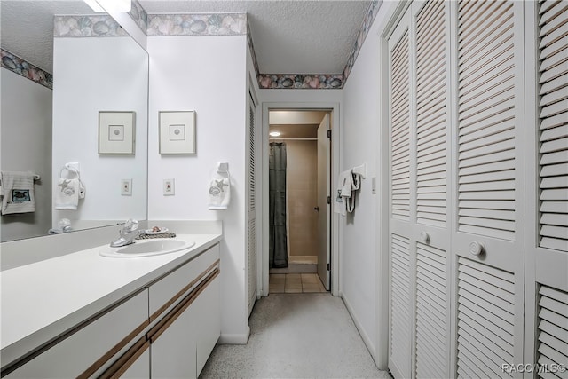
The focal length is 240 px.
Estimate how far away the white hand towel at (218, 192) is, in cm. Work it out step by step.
Edges: (219, 178), (219, 210)
Real span ≈ 21.9 cm
Span in pixels = 210 − 178 = 32 px
Depth = focal length × real span ÷ span in pixels = 240 × 21.9 ÷ 32 = 164.2 cm
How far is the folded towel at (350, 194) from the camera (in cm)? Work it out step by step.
Edges: (355, 171), (345, 212)
Real span ≈ 34.8 cm
Span in pixels = √((355 − 345)² + (212 − 171)²) = 42 px
Depth = focal length × real span ÷ span in pixels = 240 × 34.8 ÷ 42 = 198.9 cm
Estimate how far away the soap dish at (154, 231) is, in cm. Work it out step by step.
Edges: (144, 231), (168, 230)
Real span ≈ 16.5 cm
Span in pixels = √((168 − 144)² + (231 − 230)²) = 24 px
Depth = focal length × real span ÷ span in pixels = 240 × 16.5 ÷ 24 = 165.0 cm
